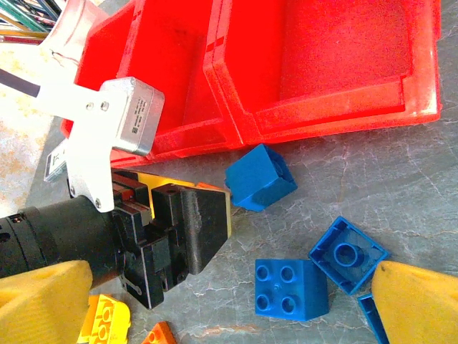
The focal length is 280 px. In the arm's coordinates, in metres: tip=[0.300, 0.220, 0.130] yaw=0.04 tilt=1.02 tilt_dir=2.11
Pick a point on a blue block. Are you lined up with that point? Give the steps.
Blue block: at (290, 287)
Spot straight below the gripper: (329, 278)
Offset right in the image ≈ -0.017 m
Offset up in the image ≈ -0.004 m
Image right, in the arm's axes = (cos(yaw), sin(yaw)) = (cos(0.04), sin(0.04)) = (0.999, 0.040)
Image up, in the arm's axes = (-sin(yaw), cos(yaw)) = (-0.040, 0.999)
Move = offset right * image right + offset up * image up = -0.017 * (0.999, 0.040) + (-0.004) * (-0.040, 0.999) = (-0.017, -0.005) m
New position = tip + move = (0.300, 0.220) + (-0.017, -0.005) = (0.283, 0.215) m
Distance to move = sqrt((-0.017)^2 + (-0.005)^2) = 0.018 m
Lined up (within 0.02 m)? 0.018 < 0.02, so yes
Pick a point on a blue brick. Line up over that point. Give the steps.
Blue brick: at (346, 254)
Spot straight below the gripper: (329, 278)
Offset right in the image ≈ 0.009 m
Offset up in the image ≈ 0.014 m
Image right, in the arm's axes = (cos(yaw), sin(yaw)) = (cos(0.04), sin(0.04)) = (0.999, 0.040)
Image up, in the arm's axes = (-sin(yaw), cos(yaw)) = (-0.040, 0.999)
Move = offset right * image right + offset up * image up = 0.009 * (0.999, 0.040) + 0.014 * (-0.040, 0.999) = (0.008, 0.014) m
New position = tip + move = (0.300, 0.220) + (0.008, 0.014) = (0.308, 0.234) m
Distance to move = sqrt(0.008^2 + 0.014^2) = 0.016 m
Already lined up (within 0.02 m)? 0.016 < 0.02, so yes
